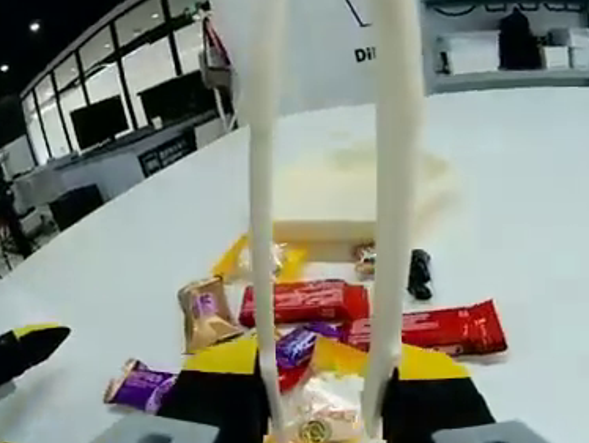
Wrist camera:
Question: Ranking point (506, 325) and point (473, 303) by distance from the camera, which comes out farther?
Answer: Point (473, 303), by depth.

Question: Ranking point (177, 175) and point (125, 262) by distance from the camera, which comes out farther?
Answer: Point (177, 175), by depth.

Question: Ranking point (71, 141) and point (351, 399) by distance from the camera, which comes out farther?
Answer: Point (71, 141), by depth.

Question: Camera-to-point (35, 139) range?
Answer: Maybe 431.8 cm.

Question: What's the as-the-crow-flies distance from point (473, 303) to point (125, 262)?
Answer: Close to 35.4 cm.

